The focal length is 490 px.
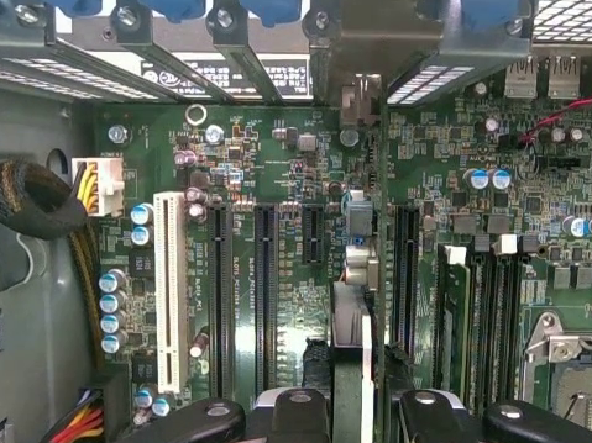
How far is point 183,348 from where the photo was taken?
0.22 metres

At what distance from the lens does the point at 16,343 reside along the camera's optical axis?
0.586 ft

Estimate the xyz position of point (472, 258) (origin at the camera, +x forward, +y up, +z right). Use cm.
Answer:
(20.6, -1.6, 7.6)

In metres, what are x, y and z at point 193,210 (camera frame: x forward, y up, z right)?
(0.207, 0.005, -0.042)

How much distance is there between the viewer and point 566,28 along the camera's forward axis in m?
0.15

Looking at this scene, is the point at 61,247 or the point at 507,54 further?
the point at 61,247

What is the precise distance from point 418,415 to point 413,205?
0.13 m

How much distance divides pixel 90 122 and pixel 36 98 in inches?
1.25

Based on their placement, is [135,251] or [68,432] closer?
[68,432]

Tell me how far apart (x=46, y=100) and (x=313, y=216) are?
11.4 cm

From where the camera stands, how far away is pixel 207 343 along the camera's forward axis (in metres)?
0.22

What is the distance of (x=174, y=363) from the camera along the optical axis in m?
0.21

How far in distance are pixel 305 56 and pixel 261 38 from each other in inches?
0.74

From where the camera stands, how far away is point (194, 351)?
0.705 ft

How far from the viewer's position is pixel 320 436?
0.293ft

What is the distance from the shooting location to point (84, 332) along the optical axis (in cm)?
22.4

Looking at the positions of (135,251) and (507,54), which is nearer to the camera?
(507,54)

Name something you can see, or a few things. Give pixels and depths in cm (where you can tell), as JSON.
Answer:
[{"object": "green motherboard", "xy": [270, 172], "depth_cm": 21.4}, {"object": "gpu", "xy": [351, 326]}]
